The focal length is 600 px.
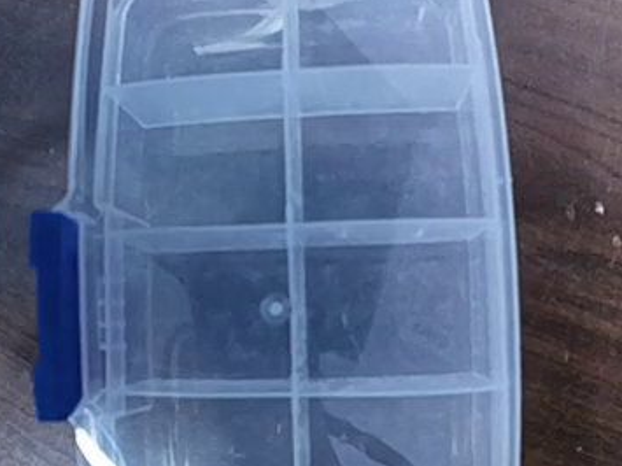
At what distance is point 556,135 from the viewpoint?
0.12 meters

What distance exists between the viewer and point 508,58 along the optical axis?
0.430 ft

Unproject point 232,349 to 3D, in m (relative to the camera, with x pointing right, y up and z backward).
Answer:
(-0.014, -0.020, -0.102)

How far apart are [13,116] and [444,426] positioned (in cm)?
14.6

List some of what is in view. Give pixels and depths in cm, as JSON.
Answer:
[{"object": "blue latch", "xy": [55, 314], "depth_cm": 8.2}, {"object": "closed box", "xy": [296, 305], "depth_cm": 10.1}]

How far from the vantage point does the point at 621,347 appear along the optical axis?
0.354 feet

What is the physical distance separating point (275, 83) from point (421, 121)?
2.9 cm

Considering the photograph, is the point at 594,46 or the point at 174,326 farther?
the point at 594,46

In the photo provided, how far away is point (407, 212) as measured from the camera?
116mm

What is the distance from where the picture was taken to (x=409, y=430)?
0.10 meters

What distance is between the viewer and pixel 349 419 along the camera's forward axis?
0.311 feet

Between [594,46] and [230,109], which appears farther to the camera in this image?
[594,46]

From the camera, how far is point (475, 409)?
95 mm

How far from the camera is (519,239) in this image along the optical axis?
11.9 cm

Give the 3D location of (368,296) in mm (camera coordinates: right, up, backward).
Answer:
(11, -12, -108)

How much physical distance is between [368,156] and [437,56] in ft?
0.08

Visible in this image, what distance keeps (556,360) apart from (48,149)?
0.454ft
